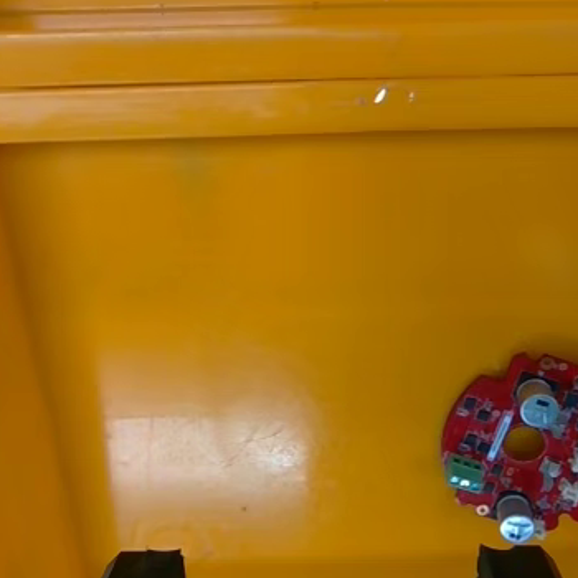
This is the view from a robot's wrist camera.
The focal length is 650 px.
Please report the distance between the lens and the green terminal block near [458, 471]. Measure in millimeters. About 301 mm
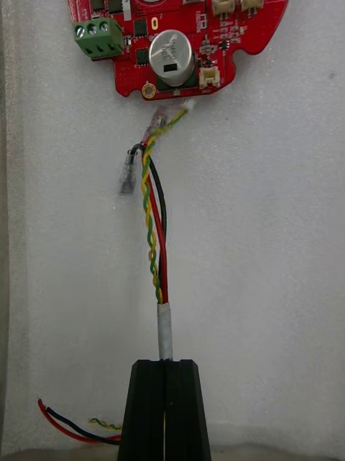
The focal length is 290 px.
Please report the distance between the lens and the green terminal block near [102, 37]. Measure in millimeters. About 108 mm
